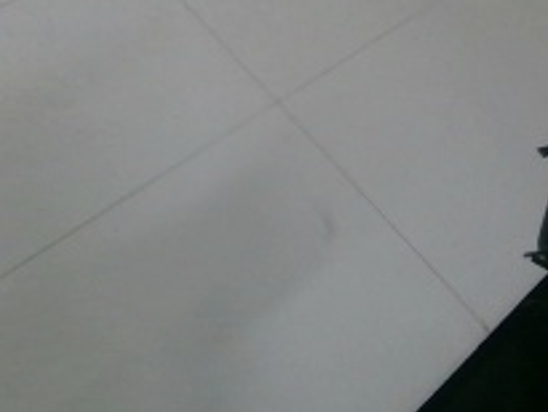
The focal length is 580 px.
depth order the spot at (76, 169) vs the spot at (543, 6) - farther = the spot at (543, 6)
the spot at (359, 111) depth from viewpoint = 224mm
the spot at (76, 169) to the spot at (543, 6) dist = 222mm
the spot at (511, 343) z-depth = 202mm
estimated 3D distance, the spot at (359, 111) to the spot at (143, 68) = 83mm
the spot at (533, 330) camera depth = 206mm
